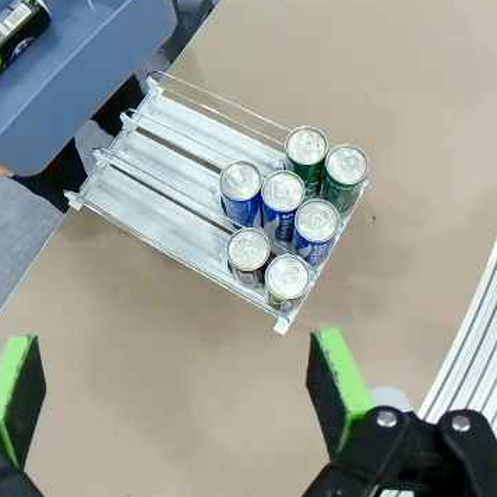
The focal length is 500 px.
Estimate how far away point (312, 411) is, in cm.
60.3
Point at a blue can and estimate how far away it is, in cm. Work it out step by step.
Location: (240, 177)
Edge pixels: (221, 194), (260, 194)
Size in the image = 260 − 221 = 39 px
Actual size ≈ 4.6 cm
Depth = focal length × actual size ÷ size in the image = 500 × 4.6 ÷ 39 = 59.0 cm
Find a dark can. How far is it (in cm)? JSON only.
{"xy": [24, 20], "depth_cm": 56.7}
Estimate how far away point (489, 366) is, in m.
0.681
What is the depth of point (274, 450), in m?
0.592
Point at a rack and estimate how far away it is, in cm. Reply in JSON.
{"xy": [151, 184], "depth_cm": 75.7}
